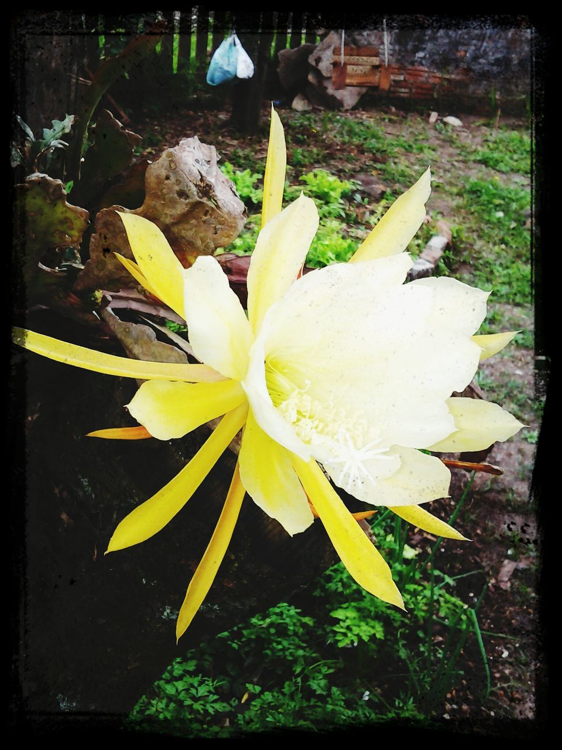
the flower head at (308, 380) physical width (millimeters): 190
